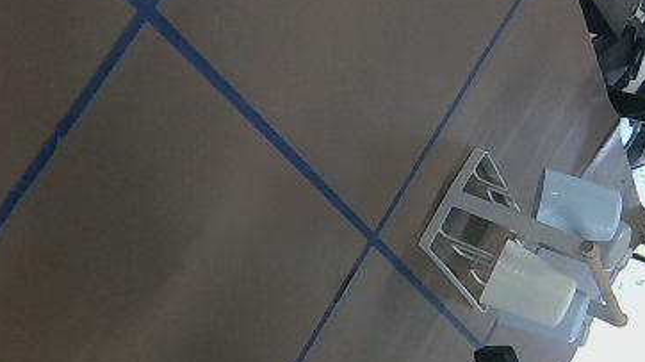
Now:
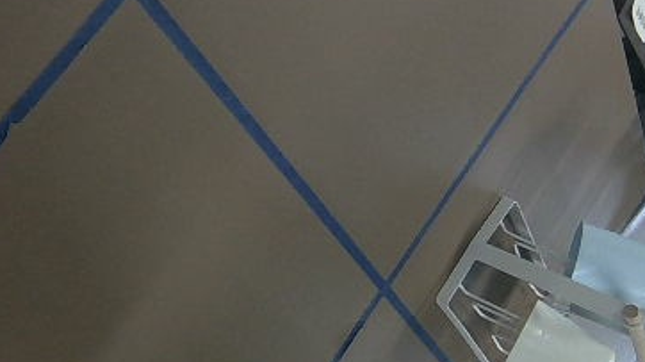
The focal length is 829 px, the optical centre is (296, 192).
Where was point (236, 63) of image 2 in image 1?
[235, 65]
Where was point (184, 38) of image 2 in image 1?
[192, 50]
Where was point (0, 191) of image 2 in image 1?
[54, 193]
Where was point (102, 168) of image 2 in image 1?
[132, 165]
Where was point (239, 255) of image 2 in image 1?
[247, 224]
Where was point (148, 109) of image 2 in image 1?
[166, 113]
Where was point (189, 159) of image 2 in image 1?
[202, 149]
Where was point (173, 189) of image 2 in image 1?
[190, 176]
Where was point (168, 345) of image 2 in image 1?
[193, 303]
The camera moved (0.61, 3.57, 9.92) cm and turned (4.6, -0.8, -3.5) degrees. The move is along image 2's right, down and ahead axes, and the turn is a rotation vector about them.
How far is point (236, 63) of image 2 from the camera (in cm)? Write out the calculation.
In image 1: (235, 65)
Lens distortion: small
With the camera's turn undone = (235, 65) rotated by (-4.6, 0.8, 3.5) degrees = (253, 129)
Disparity in y = 129 - 63 = 66 px
Pixels from centre = 129 - 192 = -63 px
Depth = (focal length * move down - pixels from centre * move ahead) / disparity = (829 * 3.57 - (-63) * 9.92) / 66 = (2959.53 - (-624.96)) / 66 = 3584.49 / 66 = 54.3 cm
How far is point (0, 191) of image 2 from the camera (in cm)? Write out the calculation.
In image 1: (54, 193)
Lens distortion: small
With the camera's turn undone = (54, 193) rotated by (-4.6, 0.8, 3.5) degrees = (64, 245)
Disparity in x = 64 - 0 = 64 px
Pixels from centre = 64 - 296 = -232 px
Depth = (focal length * move right - pixels from centre * move ahead) / disparity = (829 * 0.61 - (-232) * 9.92) / 64 = (505.69 - (-2301.44)) / 64 = 2807.13 / 64 = 43.9 cm
